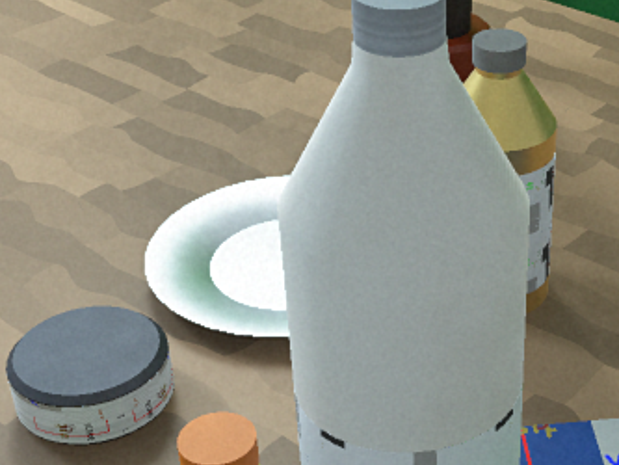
Q: Which object, the spot at pixel (426, 324) or the spot at pixel (125, 363), has more distance to the camera? Format: JSON
A: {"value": "spot at pixel (125, 363)"}
Q: Depth reading at the spot at pixel (257, 19) (millimeters)? Format: JSON
A: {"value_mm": 1149}
Q: Could you figure out which of the spot at pixel (261, 15) and the spot at pixel (281, 454) is farther away? Format: JSON
A: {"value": "spot at pixel (261, 15)"}
Q: Where along the depth axis is the spot at pixel (500, 95), counting from the camera (millimeters)? Format: JSON
A: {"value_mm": 703}
Q: Along the viewing direction, how far away is the can near (90, 374) (millimeters)? Format: JSON
A: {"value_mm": 695}
Q: the camera and the spot at pixel (233, 80) more than 2600 mm apart? Format: JSON
A: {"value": false}
Q: Roughly how far is the can near (90, 374) from the spot at pixel (125, 363) in the actual scene (millimeters)? Format: JSON
A: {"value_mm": 19}
Q: How far off is the spot at pixel (261, 15) from the spot at pixel (500, 95) (millimeters)? Format: JSON
A: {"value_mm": 490}
